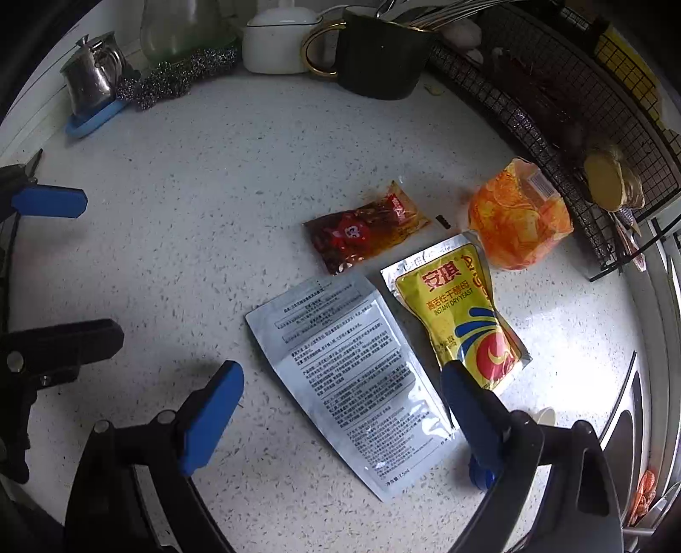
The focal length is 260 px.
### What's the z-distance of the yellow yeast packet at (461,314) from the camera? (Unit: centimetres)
12.9

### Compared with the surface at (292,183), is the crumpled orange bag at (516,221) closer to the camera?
Yes.

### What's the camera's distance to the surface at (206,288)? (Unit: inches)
5.1

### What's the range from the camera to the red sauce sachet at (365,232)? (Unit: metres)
0.138

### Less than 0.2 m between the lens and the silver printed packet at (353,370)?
Yes.

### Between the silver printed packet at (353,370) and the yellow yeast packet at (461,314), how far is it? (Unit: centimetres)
6.5

